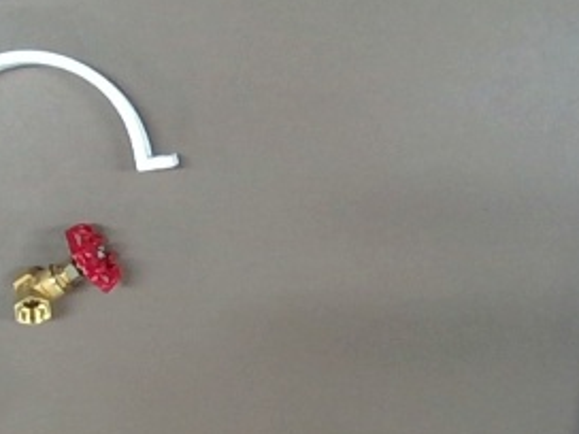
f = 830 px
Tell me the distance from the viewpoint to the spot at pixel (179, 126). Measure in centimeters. 58.3 cm.
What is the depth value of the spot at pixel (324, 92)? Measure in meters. 0.593 m.
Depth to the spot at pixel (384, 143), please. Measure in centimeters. 60.3 cm.
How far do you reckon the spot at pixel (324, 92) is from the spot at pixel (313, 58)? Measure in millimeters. 25 mm.
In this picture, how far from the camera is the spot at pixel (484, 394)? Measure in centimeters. 63.2 cm.
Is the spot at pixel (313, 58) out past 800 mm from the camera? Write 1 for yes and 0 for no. 0
